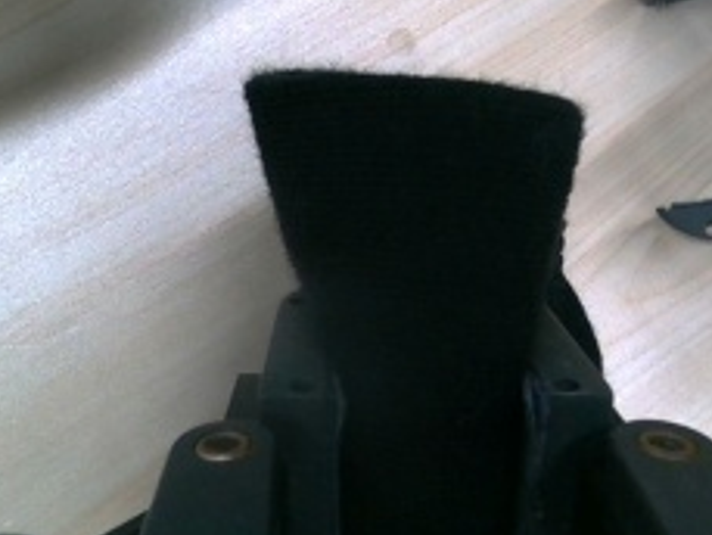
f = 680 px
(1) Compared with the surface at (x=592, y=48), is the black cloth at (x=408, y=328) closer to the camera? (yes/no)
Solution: yes
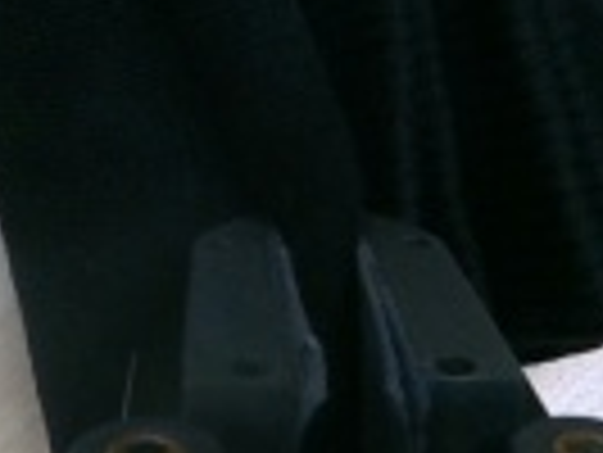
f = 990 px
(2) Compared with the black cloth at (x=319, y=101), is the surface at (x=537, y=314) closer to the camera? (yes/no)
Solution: no
